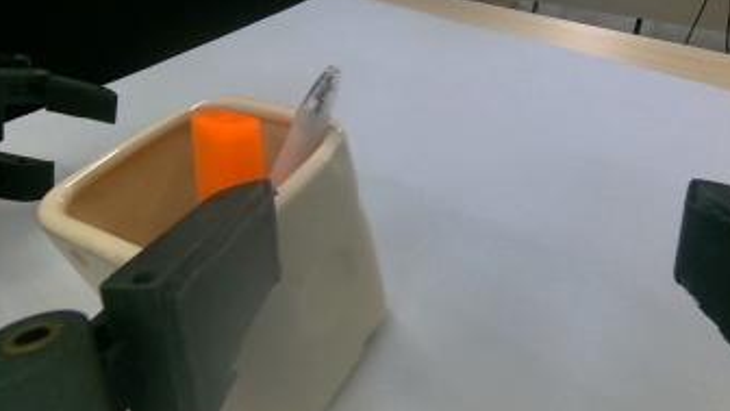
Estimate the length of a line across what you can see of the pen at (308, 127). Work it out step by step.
Actual span ≈ 1.2 cm
Edge pixels: (292, 120), (324, 134)
Span in the image = √((324 − 292)² + (134 − 120)²) = 35 px
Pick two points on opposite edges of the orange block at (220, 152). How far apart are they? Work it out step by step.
Actual span ≈ 2.3 cm
Edge pixels: (194, 156), (263, 147)
Span in the image = √((263 − 194)² + (156 − 147)²) = 70 px
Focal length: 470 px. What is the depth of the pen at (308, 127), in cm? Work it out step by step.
Depth = focal length × actual span ÷ span in the image = 470 × 1.2 ÷ 35 = 16.1 cm
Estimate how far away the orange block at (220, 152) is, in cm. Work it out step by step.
Depth = focal length × actual span ÷ span in the image = 470 × 2.3 ÷ 70 = 15.4 cm
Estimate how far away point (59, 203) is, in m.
0.15
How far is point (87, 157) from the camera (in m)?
0.37
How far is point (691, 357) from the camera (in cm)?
19.9
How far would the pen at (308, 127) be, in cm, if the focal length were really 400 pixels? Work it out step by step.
Depth = focal length × actual span ÷ span in the image = 400 × 1.2 ÷ 35 = 13.7 cm
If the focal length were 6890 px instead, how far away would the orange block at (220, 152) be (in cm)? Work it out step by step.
Depth = focal length × actual span ÷ span in the image = 6890 × 2.3 ÷ 70 = 226.4 cm
